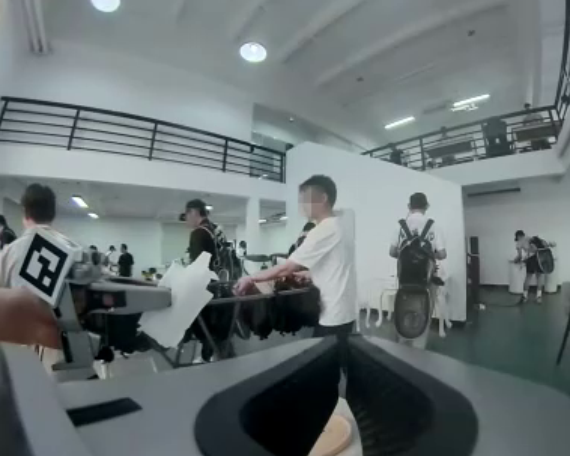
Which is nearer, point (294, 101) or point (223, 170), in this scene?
point (223, 170)

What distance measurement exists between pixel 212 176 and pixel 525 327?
5878mm

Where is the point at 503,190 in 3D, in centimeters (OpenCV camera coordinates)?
(446.4, -78.8, 329.8)

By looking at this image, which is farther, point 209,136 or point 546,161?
point 209,136

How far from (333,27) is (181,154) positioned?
431.3 centimetres

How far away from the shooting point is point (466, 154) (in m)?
3.696

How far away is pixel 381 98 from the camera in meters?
6.042

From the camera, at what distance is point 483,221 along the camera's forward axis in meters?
3.666

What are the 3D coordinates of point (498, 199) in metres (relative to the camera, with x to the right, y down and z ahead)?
(4.399, -0.595, 3.385)

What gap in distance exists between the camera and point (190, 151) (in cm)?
461.8

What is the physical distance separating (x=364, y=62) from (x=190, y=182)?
513.8 centimetres

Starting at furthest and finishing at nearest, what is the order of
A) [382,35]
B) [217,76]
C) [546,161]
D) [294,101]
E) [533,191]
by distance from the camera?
1. [294,101]
2. [217,76]
3. [382,35]
4. [533,191]
5. [546,161]

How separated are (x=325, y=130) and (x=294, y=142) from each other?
107.0 centimetres

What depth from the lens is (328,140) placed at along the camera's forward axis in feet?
23.491

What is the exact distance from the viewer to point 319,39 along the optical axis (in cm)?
447.3

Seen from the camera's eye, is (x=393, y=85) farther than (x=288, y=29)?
Yes

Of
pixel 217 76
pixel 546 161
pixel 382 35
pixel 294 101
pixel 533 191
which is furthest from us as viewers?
pixel 294 101

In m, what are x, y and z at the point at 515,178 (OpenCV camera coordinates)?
(3.984, -0.890, 2.643)

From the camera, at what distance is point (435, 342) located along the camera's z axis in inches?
87.42

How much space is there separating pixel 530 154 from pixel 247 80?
6485 mm

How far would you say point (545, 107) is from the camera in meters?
2.107

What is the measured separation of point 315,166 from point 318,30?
10.623ft

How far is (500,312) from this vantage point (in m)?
2.495
